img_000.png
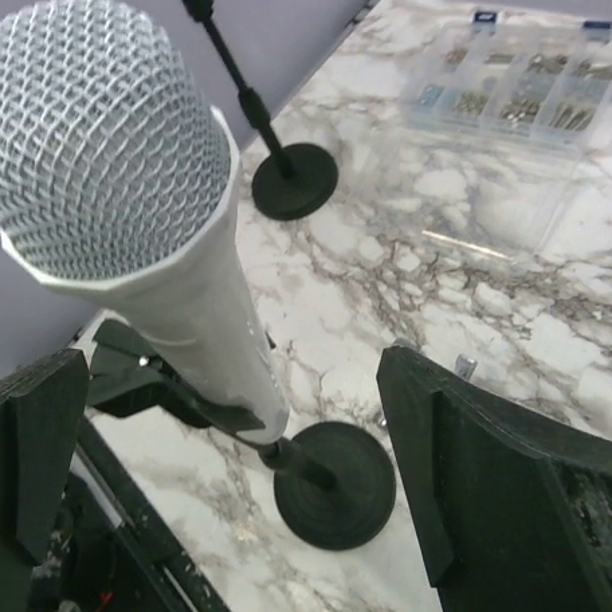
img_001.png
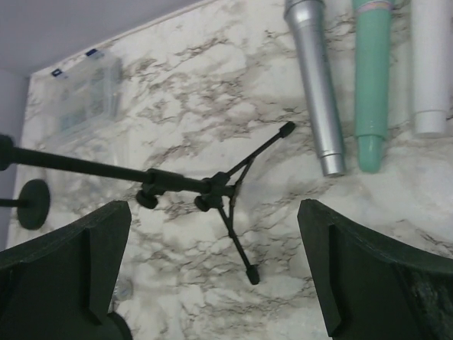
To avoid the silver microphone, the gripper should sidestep left.
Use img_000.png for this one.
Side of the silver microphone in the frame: left.
